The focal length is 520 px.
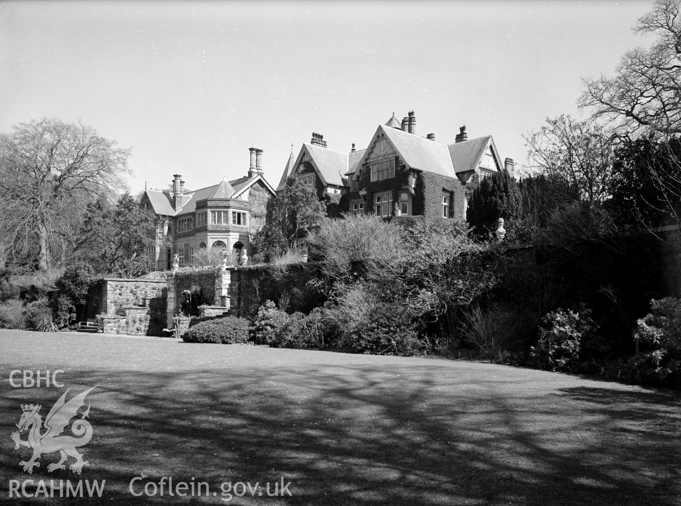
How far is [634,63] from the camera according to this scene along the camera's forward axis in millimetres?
22828

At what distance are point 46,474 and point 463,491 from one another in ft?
11.0

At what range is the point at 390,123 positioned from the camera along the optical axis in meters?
44.8

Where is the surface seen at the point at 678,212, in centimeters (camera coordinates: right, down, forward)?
(728, -86, 1124)

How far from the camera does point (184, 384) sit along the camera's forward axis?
838 cm

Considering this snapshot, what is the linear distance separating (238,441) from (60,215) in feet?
114

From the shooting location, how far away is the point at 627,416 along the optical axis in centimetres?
650

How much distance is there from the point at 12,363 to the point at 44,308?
2297 centimetres

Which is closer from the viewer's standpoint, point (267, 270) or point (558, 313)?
point (558, 313)

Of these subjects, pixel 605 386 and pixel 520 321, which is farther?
pixel 520 321

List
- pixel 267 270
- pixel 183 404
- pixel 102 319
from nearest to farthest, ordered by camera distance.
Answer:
pixel 183 404, pixel 267 270, pixel 102 319

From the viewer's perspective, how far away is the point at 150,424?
5762 mm

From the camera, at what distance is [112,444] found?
5.01 metres

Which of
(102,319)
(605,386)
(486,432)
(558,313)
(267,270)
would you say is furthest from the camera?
(102,319)

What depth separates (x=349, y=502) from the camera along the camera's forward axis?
12.3ft

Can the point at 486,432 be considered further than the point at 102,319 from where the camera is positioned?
No

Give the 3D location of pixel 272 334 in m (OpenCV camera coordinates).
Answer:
(-2.49, 3.01, 19.17)

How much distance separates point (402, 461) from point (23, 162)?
37084mm

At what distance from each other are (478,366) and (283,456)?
824 cm

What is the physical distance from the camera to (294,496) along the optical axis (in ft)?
12.6

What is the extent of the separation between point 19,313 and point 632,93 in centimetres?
3389

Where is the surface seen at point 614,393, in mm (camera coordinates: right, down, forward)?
(4386, 2240, 8344)

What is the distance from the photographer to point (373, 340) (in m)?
15.4
